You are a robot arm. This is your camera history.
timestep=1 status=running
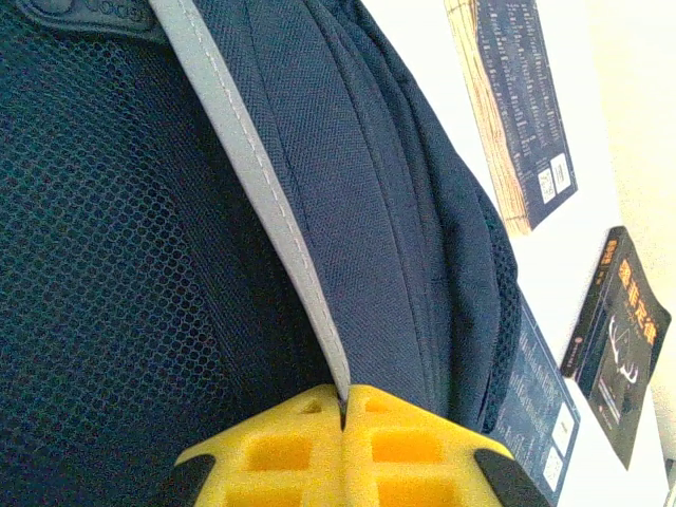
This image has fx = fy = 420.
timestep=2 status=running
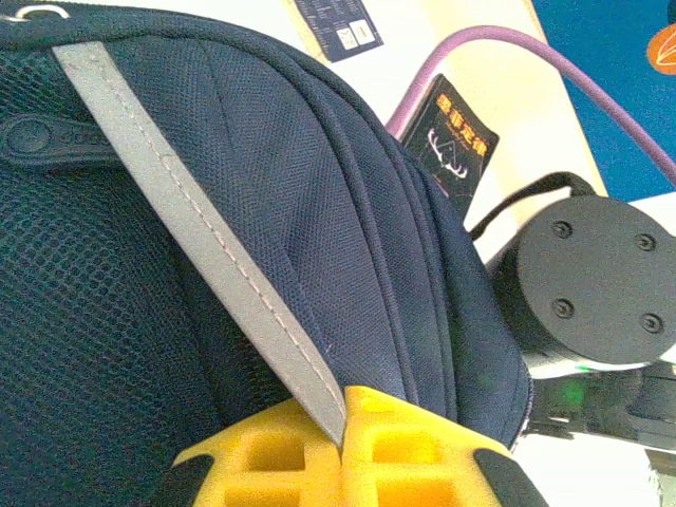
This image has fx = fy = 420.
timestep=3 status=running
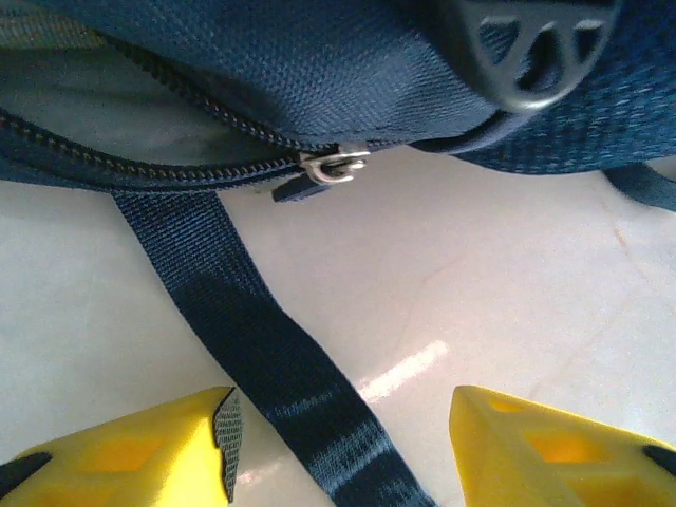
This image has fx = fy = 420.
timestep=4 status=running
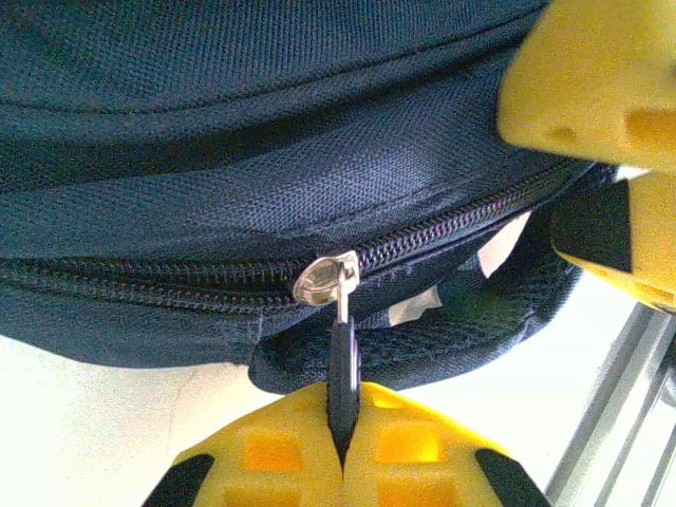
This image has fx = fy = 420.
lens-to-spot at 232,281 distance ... 90 millimetres
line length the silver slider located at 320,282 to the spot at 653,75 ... 65 millimetres
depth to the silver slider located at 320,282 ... 90 millimetres
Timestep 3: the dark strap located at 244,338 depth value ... 116 millimetres
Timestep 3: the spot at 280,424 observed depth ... 118 millimetres
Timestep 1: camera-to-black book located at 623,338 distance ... 426 millimetres
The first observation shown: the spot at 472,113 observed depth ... 299 millimetres
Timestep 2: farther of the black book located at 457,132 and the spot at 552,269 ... The black book located at 457,132
